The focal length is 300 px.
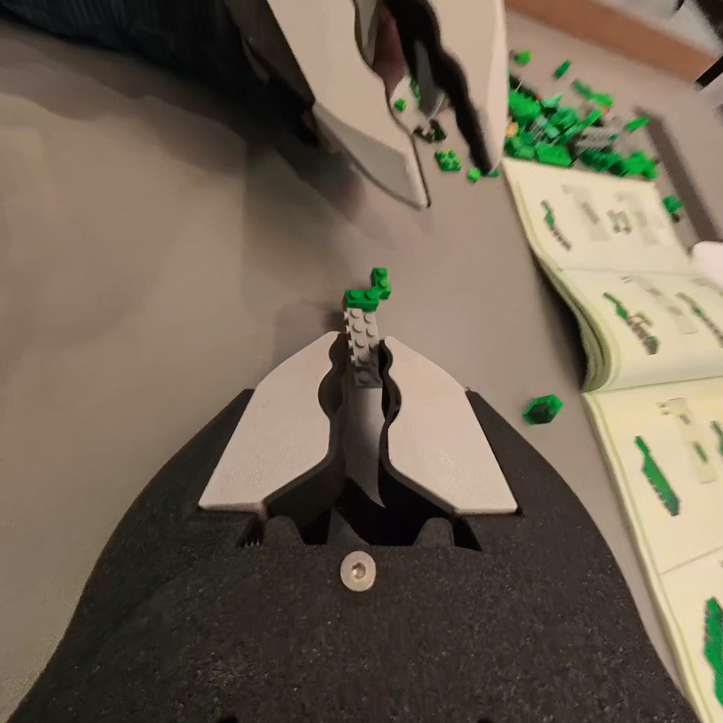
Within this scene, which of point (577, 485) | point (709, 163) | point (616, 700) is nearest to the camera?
point (616, 700)

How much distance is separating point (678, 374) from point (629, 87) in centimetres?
38.0

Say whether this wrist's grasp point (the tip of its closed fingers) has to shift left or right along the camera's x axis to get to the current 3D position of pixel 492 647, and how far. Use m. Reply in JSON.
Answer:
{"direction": "right", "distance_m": 0.018}

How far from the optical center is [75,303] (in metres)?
0.13

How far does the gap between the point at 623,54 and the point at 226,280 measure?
1.865ft

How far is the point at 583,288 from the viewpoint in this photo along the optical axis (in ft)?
0.65

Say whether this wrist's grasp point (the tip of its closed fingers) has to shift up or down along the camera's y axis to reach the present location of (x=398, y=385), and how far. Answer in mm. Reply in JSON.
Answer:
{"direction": "down", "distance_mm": 17}

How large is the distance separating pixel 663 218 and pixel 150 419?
430 millimetres

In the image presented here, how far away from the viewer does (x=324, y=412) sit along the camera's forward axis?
86 millimetres

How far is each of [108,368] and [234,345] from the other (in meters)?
0.05

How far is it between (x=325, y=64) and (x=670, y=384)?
27.9cm

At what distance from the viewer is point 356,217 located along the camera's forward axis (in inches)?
7.30

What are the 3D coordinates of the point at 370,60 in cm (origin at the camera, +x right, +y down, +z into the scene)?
(0.4, -14.9, 15.0)

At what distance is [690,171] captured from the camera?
0.33m

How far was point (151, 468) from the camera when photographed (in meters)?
0.12

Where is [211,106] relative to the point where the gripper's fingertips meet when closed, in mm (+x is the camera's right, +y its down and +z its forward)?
(-89, -142, 36)

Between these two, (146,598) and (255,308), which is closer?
(146,598)

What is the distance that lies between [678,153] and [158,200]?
51.7 centimetres

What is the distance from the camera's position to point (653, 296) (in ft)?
0.70

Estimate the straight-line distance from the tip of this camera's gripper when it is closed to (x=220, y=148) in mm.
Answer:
141

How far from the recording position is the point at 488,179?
23.2 centimetres

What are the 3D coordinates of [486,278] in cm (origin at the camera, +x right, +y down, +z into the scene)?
(8.2, -5.5, 20.0)

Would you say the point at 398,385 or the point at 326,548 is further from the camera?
the point at 398,385

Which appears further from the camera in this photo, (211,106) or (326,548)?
(211,106)

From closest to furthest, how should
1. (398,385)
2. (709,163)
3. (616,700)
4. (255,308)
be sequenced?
(616,700)
(398,385)
(255,308)
(709,163)

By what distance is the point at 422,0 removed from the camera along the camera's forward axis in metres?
0.10

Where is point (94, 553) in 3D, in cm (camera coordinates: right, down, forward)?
(-9.4, 6.8, 10.7)
